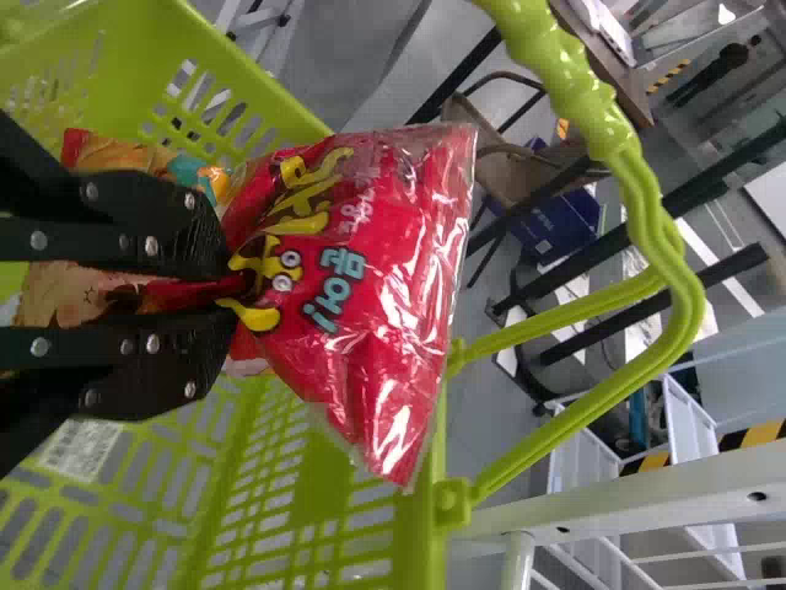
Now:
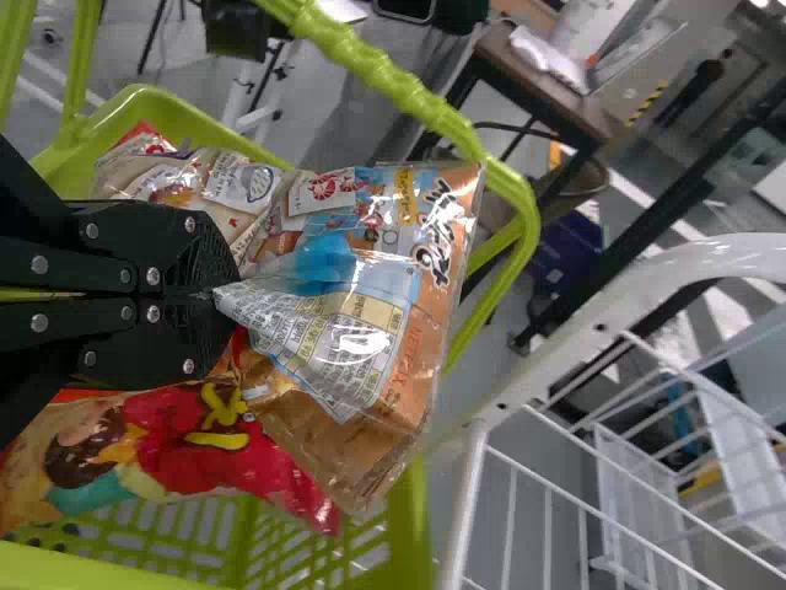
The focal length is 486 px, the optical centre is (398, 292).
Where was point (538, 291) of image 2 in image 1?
[524, 260]
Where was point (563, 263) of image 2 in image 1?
[554, 236]
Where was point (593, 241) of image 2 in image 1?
[589, 217]
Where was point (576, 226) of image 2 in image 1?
[577, 202]
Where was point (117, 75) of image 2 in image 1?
out of view
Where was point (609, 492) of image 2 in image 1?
[558, 470]
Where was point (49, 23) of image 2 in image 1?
out of view
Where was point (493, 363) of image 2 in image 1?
[468, 328]
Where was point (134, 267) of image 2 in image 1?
on the gripper
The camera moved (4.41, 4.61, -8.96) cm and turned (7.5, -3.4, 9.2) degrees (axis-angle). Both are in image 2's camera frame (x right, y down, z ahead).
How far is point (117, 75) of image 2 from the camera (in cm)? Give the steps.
Match in image 1: out of view, so can't triangulate
Depth by eye ~ 194.9 cm
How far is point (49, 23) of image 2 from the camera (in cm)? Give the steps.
Match in image 1: out of view, so can't triangulate
Depth by eye ~ 193.1 cm
